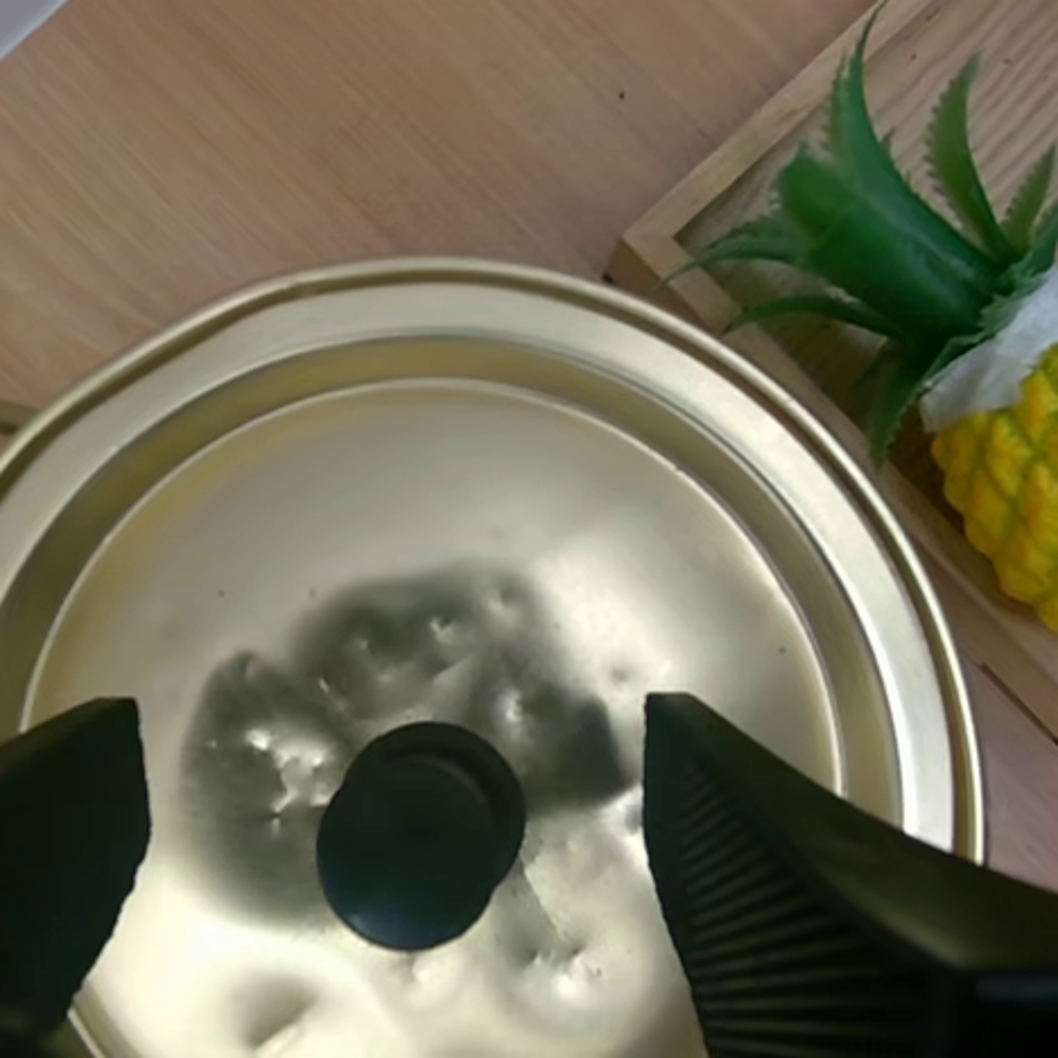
Q: The knob — real length? (Unit: inches) Return JSON.
A: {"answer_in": 1.3}
Q: Can I get the width of the knob? (Unit: inches) Return JSON.
A: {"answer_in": 0.9}
Q: How far is the knob located at (x=421, y=835) away from the lid located at (x=426, y=516)? (Unit: inches) Return JSON.
A: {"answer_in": 2.0}
